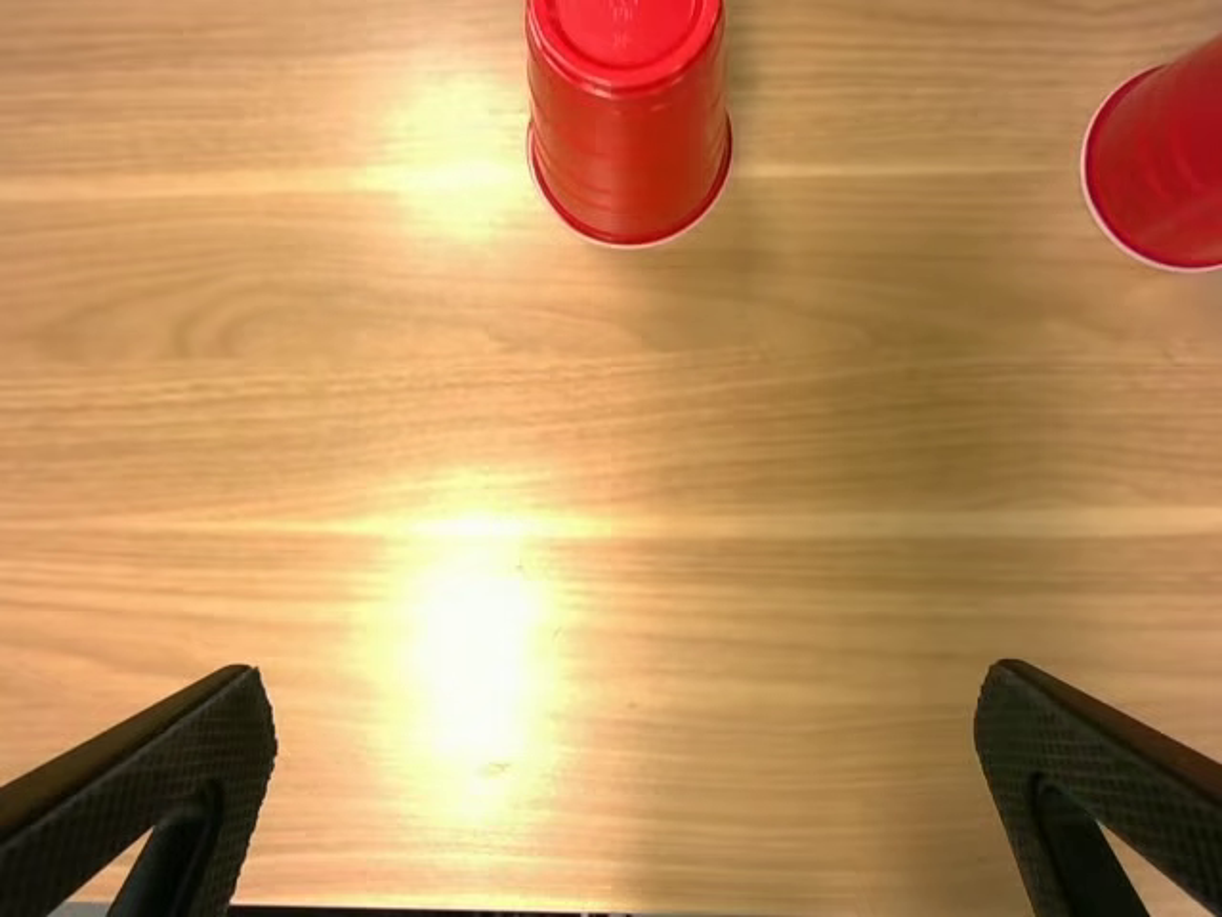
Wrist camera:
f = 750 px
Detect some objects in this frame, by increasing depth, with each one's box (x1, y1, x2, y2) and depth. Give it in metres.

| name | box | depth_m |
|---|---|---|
| red plastic cup | [527, 0, 731, 246] | 0.256 |
| red plastic cup | [1083, 38, 1222, 271] | 0.304 |

